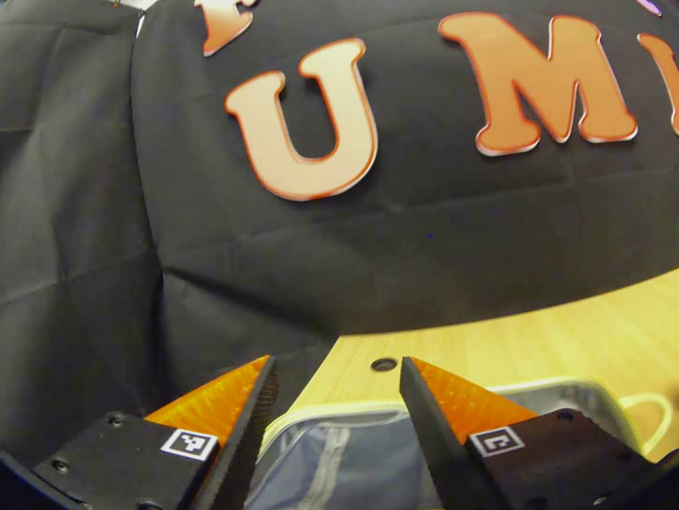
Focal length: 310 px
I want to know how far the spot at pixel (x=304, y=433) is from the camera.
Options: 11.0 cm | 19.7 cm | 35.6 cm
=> 35.6 cm
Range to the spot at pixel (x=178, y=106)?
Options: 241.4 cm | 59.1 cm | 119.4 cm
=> 59.1 cm
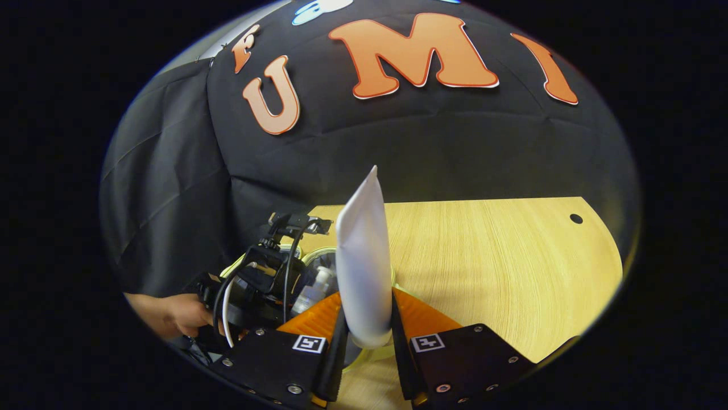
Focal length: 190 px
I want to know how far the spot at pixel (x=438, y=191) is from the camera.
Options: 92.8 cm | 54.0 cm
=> 54.0 cm
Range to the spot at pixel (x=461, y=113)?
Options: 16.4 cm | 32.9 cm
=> 32.9 cm
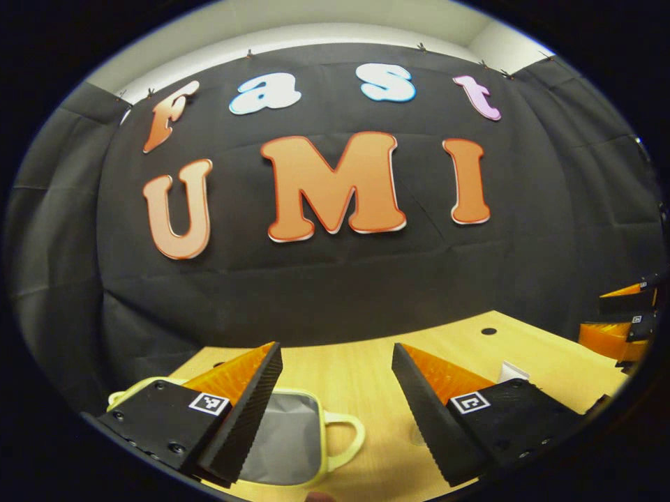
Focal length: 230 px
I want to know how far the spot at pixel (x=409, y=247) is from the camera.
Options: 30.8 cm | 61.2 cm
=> 61.2 cm
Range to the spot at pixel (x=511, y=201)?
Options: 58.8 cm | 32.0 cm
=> 58.8 cm
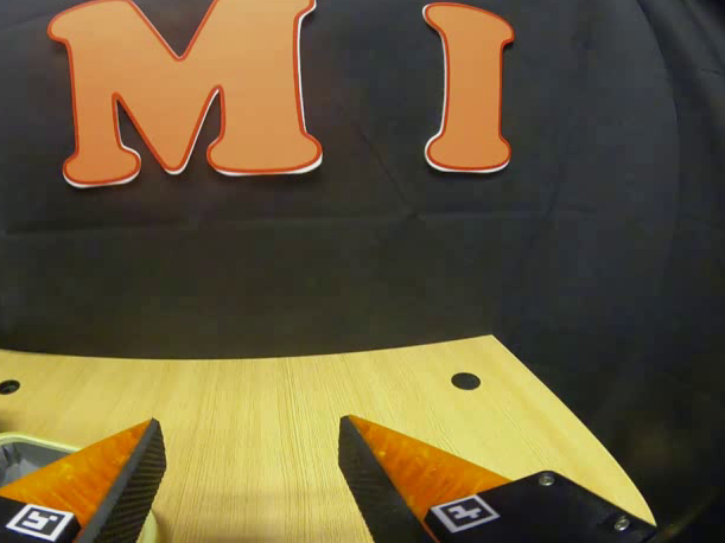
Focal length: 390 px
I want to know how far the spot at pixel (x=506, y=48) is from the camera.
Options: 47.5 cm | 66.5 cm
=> 47.5 cm
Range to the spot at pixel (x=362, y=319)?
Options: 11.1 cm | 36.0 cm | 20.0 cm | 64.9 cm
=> 64.9 cm
